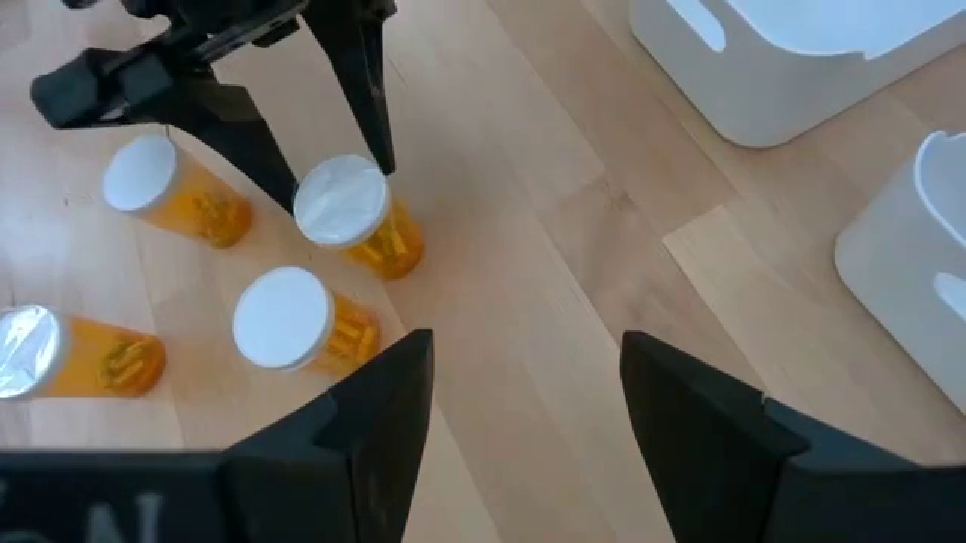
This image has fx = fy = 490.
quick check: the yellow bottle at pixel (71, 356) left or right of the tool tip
Left

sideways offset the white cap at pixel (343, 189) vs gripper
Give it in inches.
Left by 3.0 in

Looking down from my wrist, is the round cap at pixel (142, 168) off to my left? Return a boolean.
True

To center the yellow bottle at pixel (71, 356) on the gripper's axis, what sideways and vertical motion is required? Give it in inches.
Left by 8.8 in, down by 2.9 in

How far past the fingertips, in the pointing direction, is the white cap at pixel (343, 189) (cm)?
12.7 cm

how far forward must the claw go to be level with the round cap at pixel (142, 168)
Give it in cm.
17.1 cm

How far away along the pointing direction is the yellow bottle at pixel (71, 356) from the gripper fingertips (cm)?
12.2 cm

